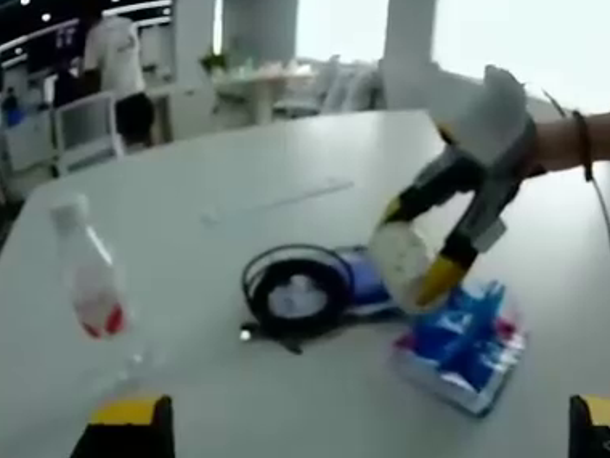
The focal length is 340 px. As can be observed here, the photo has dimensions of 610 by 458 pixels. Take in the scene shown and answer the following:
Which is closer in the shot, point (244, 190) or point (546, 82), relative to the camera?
point (244, 190)

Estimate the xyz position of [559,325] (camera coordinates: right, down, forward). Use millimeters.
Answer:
(291, 109, 301)

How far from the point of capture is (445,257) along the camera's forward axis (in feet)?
0.845

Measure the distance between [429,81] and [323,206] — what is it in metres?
1.451

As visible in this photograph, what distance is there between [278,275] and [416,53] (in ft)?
9.997

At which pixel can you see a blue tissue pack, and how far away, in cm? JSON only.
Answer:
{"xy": [464, 343], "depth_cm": 26.2}

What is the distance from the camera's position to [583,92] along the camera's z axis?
1.574 meters

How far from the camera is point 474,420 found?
0.732 ft

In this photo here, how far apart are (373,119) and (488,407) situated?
1.168m

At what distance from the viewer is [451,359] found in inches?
9.81

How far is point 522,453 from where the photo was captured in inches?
7.25

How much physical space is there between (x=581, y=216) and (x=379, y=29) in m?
3.257

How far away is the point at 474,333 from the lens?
0.893 feet

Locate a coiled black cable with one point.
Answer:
(297, 285)

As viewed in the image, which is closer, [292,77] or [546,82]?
[546,82]

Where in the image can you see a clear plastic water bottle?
(87, 270)

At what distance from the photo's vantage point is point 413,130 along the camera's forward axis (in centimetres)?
110.9

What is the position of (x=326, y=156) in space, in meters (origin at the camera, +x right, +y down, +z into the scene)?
(0.049, -0.175, 0.816)

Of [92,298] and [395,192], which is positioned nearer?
[92,298]

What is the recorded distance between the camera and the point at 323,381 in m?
0.275
